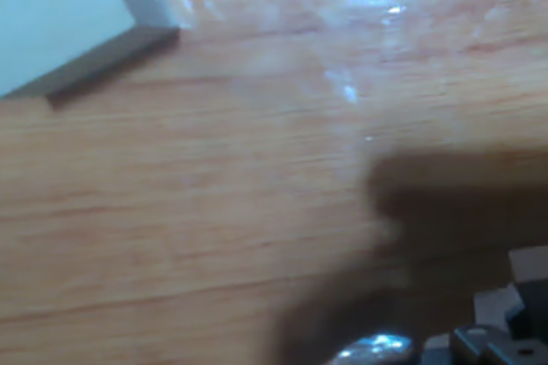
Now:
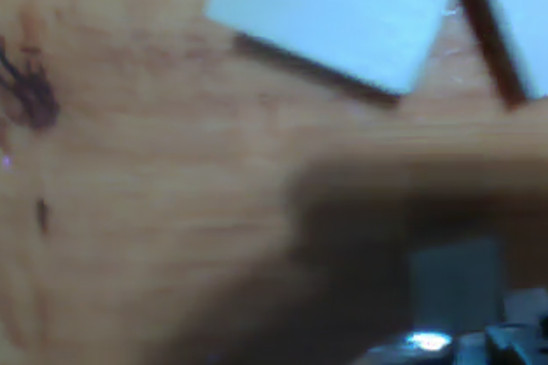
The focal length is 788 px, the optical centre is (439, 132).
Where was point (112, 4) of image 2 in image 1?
out of view
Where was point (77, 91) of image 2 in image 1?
out of view
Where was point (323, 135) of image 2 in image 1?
out of view
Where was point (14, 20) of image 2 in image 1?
out of view
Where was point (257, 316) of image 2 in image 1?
out of view
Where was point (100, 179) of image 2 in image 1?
out of view
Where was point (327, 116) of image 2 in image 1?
out of view
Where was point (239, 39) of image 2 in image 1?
out of view
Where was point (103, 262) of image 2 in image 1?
out of view
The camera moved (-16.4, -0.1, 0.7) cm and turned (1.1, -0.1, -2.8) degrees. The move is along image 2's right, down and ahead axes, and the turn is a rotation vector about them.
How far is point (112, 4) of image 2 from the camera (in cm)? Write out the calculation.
Same point in image 1: out of view, so can't triangulate
Depth: about 26.8 cm
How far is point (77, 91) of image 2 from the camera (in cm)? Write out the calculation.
Same point in image 1: out of view, so can't triangulate
Depth: about 27.2 cm
